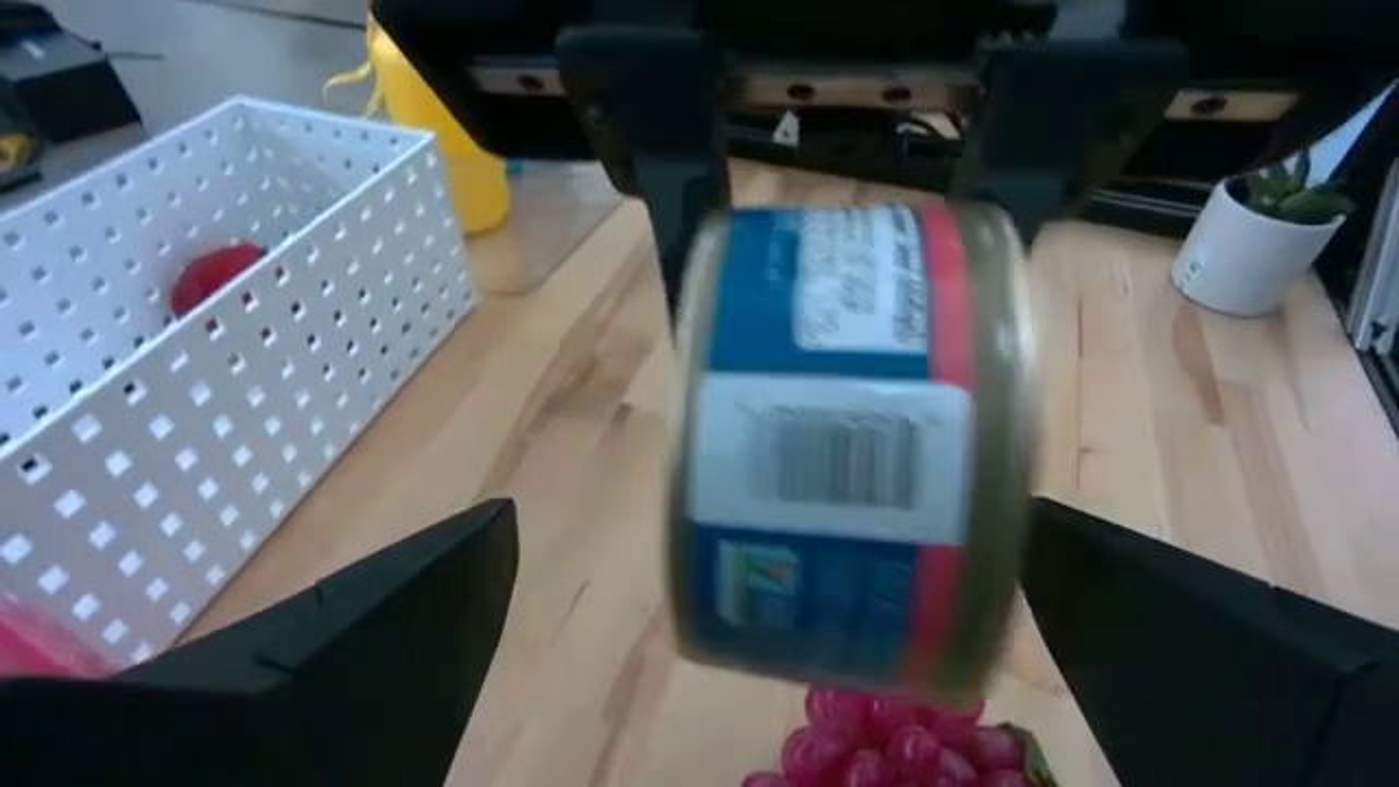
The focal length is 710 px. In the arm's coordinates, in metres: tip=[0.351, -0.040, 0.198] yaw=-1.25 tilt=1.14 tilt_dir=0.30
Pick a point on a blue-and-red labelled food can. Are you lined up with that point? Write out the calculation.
Blue-and-red labelled food can: at (847, 503)
Going straight down, the gripper lands at: (770, 523)
Offset right in the image ≈ 0.006 m
Offset up in the image ≈ -0.011 m, after correcting for the viewing angle (in raw pixels, the point is above the landing spot)
Image right, in the arm's axes = (cos(yaw), sin(yaw)) = (cos(-1.25), sin(-1.25)) = (0.315, -0.949)
Image up, in the arm's axes = (-sin(yaw), cos(yaw)) = (0.949, 0.315)
Move = offset right × image right + offset up × image up = 0.006 × (0.315, -0.949) + (-0.011) × (0.949, 0.315) = (-0.009, -0.009) m
Goal = tip + move = (0.351, -0.040) + (-0.009, -0.009) = (0.342, -0.049) m
Length of the move = √((-0.009)² + (-0.009)²) = 0.013 m
Lined up (within 0.02 m)? 0.013 < 0.02, so yes
